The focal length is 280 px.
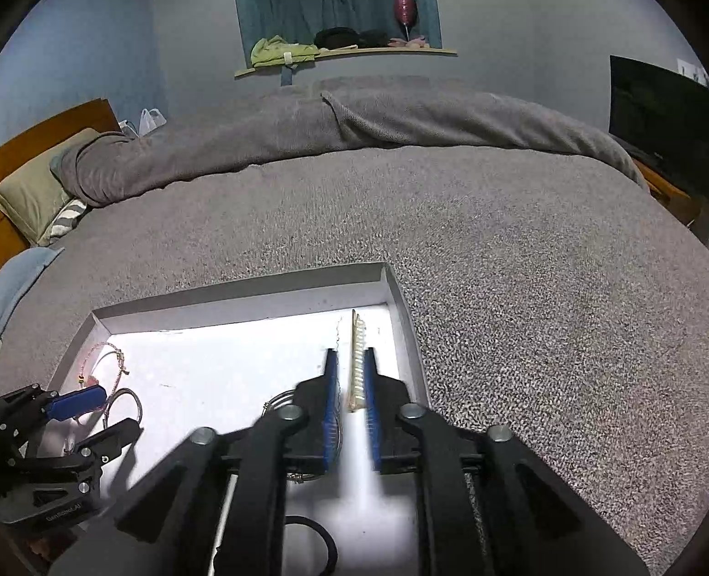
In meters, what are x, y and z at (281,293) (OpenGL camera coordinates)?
(-0.048, -0.003, -0.181)

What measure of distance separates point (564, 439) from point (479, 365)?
0.225 ft

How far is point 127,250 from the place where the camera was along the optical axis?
34.6cm

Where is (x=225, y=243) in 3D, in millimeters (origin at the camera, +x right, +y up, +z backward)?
(-147, 51, -297)

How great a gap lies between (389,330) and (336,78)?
1.111 m

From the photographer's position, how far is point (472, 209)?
0.925 ft

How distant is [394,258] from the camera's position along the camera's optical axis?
232 millimetres

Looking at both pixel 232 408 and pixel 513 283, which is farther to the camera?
pixel 513 283

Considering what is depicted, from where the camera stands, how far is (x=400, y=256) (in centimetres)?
23.4

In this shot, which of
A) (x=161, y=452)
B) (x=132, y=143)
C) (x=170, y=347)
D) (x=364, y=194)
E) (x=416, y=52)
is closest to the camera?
(x=161, y=452)

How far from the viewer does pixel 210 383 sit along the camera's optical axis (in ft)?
0.522

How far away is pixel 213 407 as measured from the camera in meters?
0.146

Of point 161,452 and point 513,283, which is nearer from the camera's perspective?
point 161,452

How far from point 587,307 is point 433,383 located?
13.8 cm

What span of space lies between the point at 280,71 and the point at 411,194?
6.453 ft

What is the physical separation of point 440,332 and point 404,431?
0.105m

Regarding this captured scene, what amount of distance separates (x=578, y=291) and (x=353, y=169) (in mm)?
353

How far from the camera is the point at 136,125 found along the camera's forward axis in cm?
123.8

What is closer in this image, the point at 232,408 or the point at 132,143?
the point at 232,408

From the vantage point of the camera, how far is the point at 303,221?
30.4 centimetres

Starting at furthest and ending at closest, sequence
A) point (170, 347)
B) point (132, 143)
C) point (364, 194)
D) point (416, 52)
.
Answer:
point (416, 52) → point (132, 143) → point (364, 194) → point (170, 347)

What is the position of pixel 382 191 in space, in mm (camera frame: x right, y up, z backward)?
(36, 121, -339)

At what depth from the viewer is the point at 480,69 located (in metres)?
1.460
